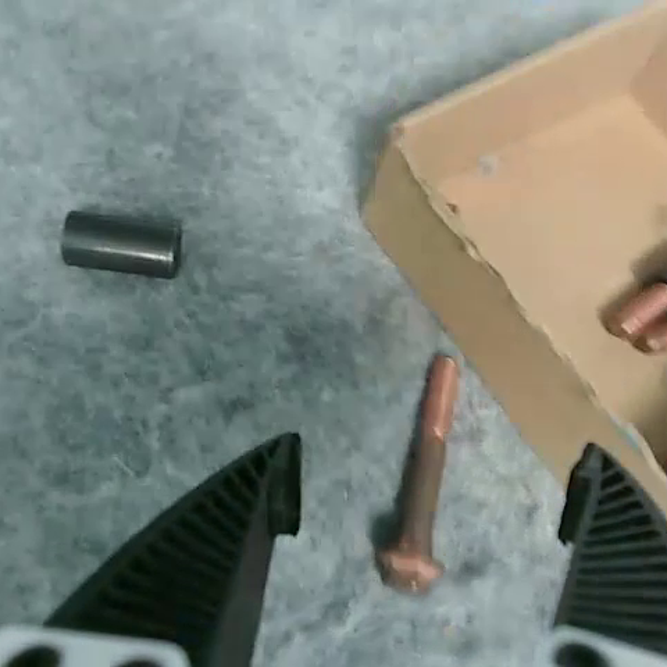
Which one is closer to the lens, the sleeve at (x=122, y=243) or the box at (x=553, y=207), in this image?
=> the sleeve
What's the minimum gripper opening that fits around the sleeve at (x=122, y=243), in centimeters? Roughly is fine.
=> ~2 centimeters
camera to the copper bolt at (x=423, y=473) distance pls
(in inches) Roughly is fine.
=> ~8 inches
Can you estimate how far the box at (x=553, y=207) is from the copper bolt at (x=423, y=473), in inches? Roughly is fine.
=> ~5 inches
